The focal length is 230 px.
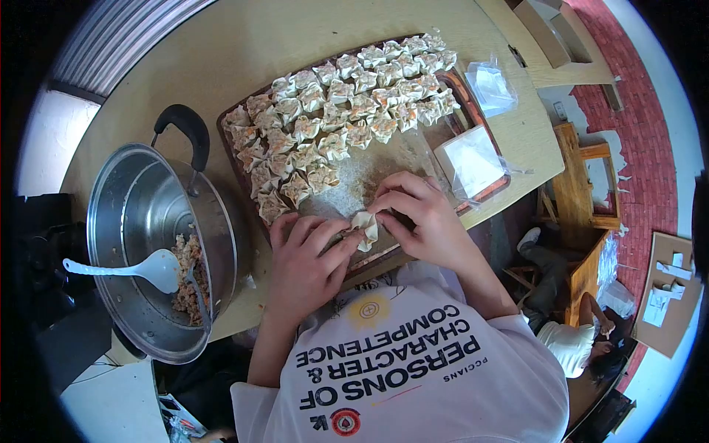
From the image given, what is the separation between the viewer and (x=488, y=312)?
29.6 centimetres

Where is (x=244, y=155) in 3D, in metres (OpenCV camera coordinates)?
(-0.154, -0.092, 0.251)

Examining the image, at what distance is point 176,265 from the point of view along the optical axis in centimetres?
27.2

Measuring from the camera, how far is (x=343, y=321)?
242mm

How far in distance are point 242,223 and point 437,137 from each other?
0.30m

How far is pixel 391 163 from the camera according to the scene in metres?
0.29

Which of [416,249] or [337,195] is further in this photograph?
[337,195]

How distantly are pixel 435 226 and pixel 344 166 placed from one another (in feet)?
0.45

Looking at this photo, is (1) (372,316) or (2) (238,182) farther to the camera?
(2) (238,182)

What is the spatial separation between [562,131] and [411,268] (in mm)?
1471

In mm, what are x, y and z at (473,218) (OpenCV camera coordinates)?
(174, -14, 332)

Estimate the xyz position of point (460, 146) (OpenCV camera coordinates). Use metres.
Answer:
(0.127, -0.106, 0.266)

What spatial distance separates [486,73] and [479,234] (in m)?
1.36

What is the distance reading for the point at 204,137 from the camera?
0.14 metres

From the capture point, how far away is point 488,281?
28.3 centimetres

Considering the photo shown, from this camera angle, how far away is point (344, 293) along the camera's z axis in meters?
0.33

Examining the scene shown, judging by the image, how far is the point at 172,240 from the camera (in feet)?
0.89

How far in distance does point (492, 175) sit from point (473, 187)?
0.04 meters

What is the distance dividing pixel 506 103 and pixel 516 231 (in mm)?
1465

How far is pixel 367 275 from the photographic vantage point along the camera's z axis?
0.32 m
